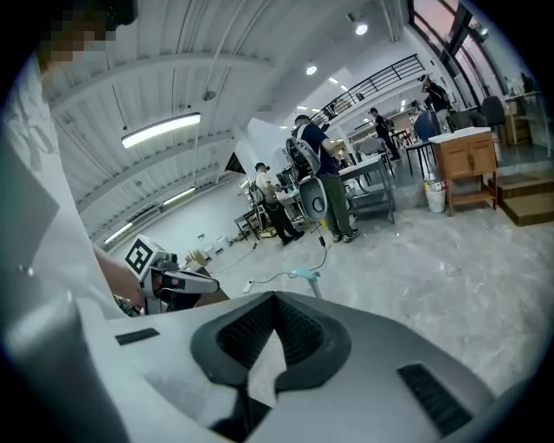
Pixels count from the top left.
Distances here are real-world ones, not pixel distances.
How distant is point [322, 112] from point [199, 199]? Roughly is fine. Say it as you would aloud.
six hundred fifty-six centimetres
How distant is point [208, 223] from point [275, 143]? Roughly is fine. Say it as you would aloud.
three hundred thirty-seven centimetres
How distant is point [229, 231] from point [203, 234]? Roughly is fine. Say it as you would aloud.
eighty-nine centimetres
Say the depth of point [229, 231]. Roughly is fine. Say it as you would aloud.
four hundred forty-one centimetres
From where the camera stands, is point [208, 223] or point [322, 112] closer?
point [208, 223]
